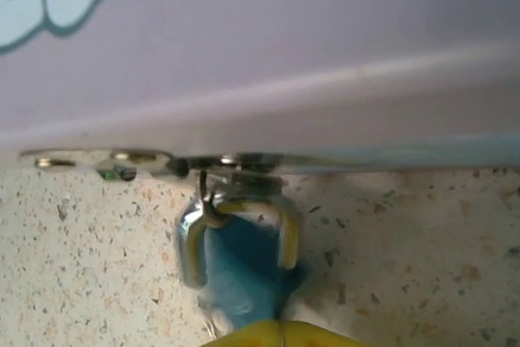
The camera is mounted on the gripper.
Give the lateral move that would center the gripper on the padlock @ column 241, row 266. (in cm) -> 0.9 centimeters left.
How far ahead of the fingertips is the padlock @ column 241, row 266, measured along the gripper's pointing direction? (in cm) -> About 1.2 centimeters.
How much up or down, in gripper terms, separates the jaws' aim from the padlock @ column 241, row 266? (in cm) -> 1.0 centimeters up.
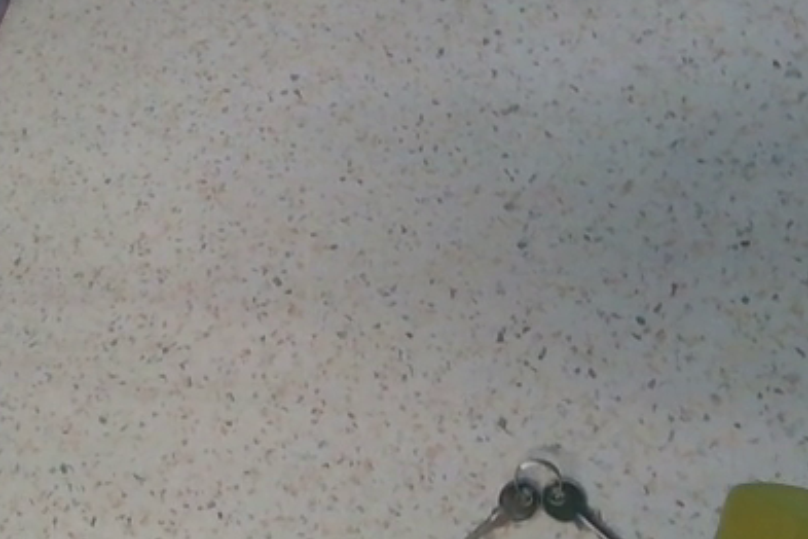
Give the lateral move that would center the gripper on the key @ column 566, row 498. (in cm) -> 8.4 centimeters right.
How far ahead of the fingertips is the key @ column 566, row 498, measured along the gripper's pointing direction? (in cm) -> About 12.6 centimeters.
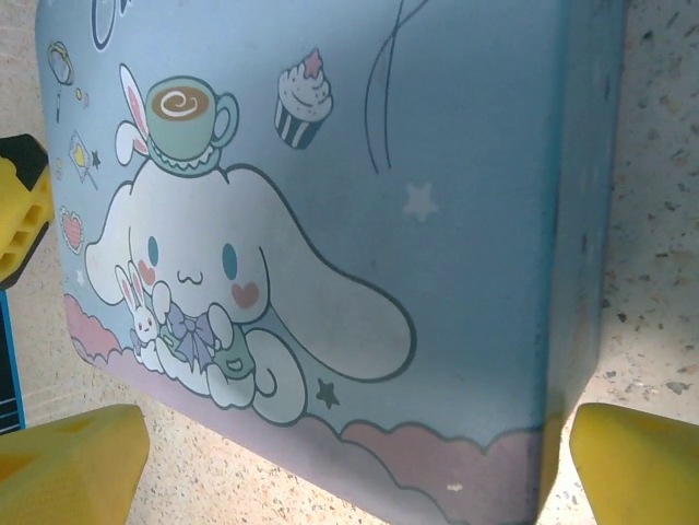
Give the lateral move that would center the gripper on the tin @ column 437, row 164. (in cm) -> 1.1 centimeters right.
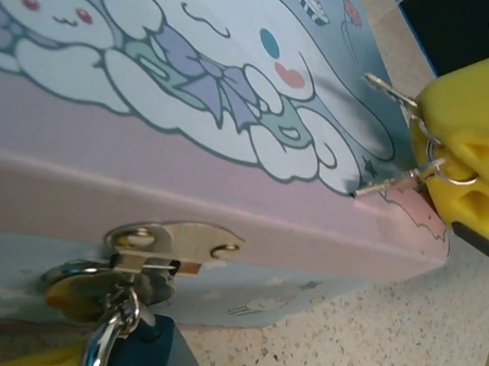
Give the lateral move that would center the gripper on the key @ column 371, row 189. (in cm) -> 1.5 centimeters right.
